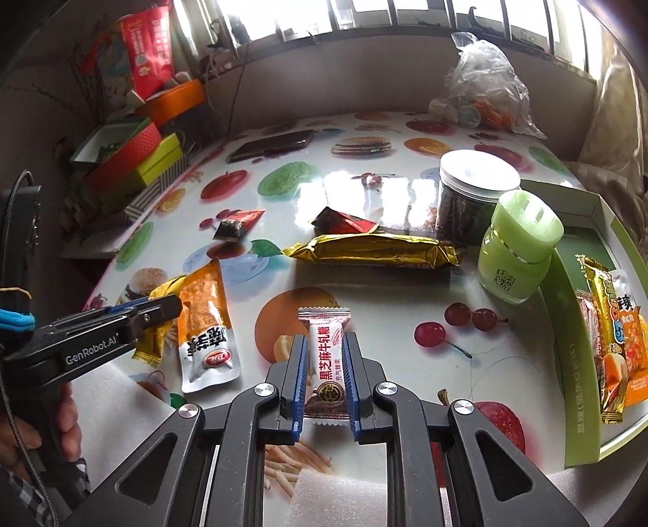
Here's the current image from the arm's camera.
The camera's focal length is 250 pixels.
Input: Say the depth of the spot at pixel (x=240, y=209).
1. 293 millimeters
2. 105 millimeters
3. 63 millimeters
4. 176 millimeters
Output: 1
Input: Tell me the distance between the camera and the spot at pixel (x=496, y=329).
1. 136 millimeters
2. 218 millimeters
Output: 1
Input: Give the depth of the spot at pixel (x=404, y=363) relative to the camera.
1. 306 millimeters
2. 140 millimeters
Output: 2
Input: Order the spot at pixel (x=357, y=170) and the spot at pixel (x=312, y=359) by distance to the camera: which is closest?
1. the spot at pixel (x=357, y=170)
2. the spot at pixel (x=312, y=359)
Output: 2
Input: Between the spot at pixel (x=322, y=186) and the spot at pixel (x=506, y=279), which is nearer the lens?
1. the spot at pixel (x=322, y=186)
2. the spot at pixel (x=506, y=279)
Output: 2
